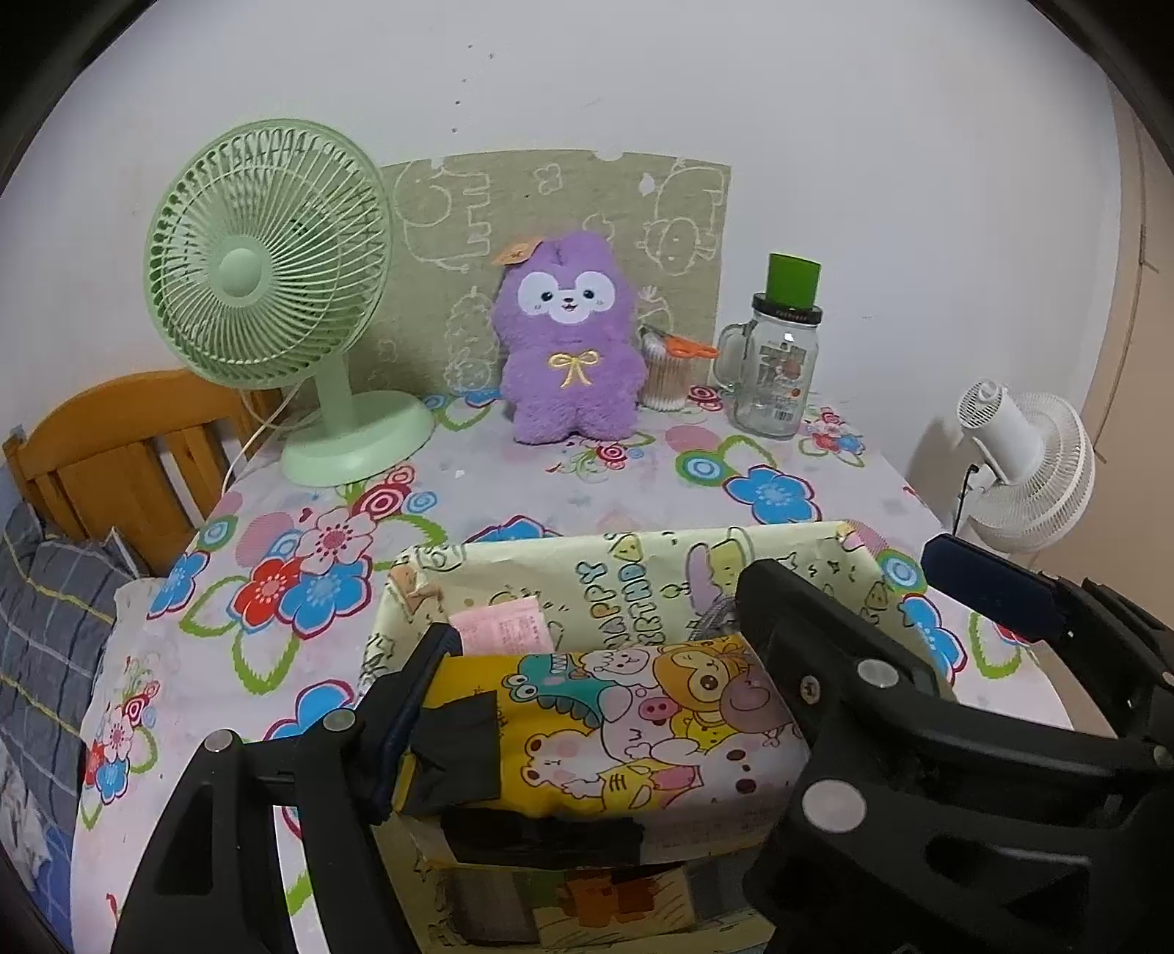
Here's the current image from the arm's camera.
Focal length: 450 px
1. Would someone be mistaken to describe the purple plush toy as smaller than the green lid?
yes
2. If the green lid were tagged 'small' and the purple plush toy tagged 'large', would the tags be wrong?
no
3. If the purple plush toy and the green desk fan traded places, would the green desk fan then be on the left or right of the purple plush toy in the photo?
right
4. Is less or more of the green lid found on the photo's left half than on its right half?
less
5. Which way would a fan aimed from the green lid at the green desk fan push the air, right or left as seen by the camera?
left
